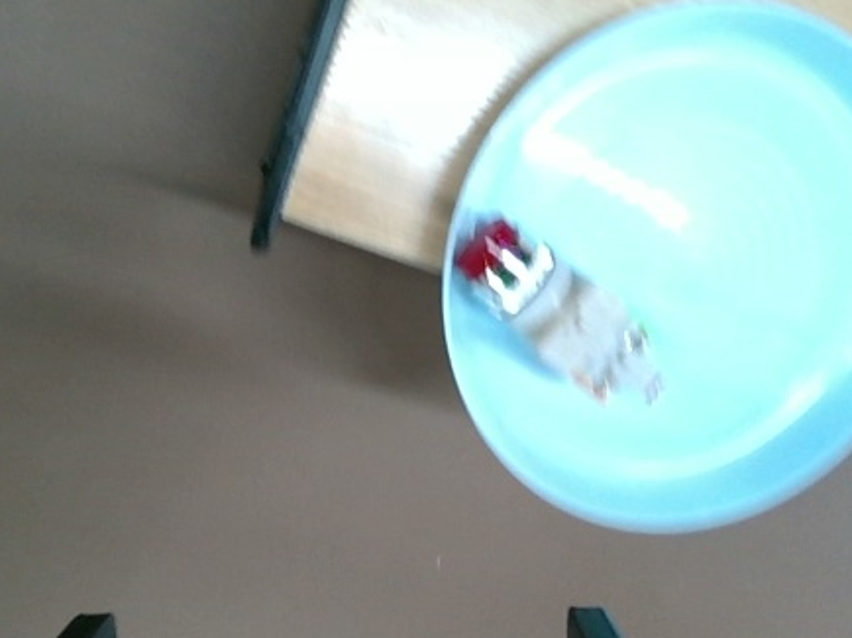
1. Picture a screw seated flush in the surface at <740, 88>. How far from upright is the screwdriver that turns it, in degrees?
10°
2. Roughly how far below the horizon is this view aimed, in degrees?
72°
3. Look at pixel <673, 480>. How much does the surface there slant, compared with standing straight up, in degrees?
55°
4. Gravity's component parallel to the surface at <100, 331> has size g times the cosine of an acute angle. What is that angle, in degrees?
90°
